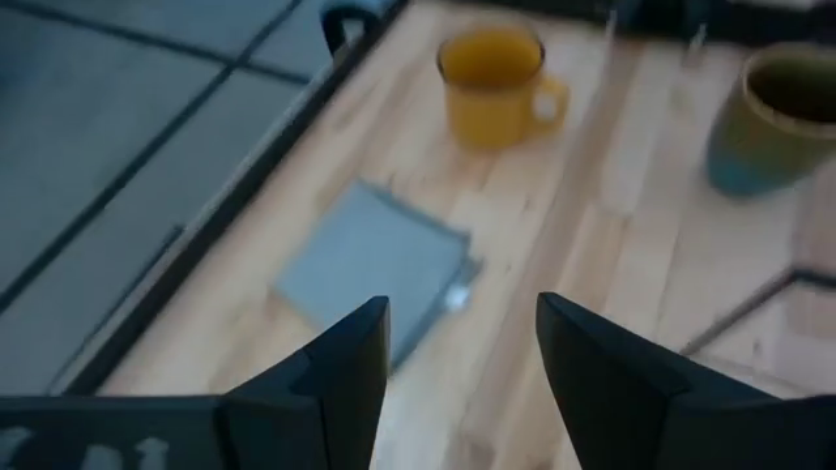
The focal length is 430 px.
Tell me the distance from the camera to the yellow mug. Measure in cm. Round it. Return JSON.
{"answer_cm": 43}
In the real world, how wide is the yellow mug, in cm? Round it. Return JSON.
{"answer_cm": 10}
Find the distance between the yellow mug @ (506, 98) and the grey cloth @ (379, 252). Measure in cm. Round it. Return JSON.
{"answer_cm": 20}
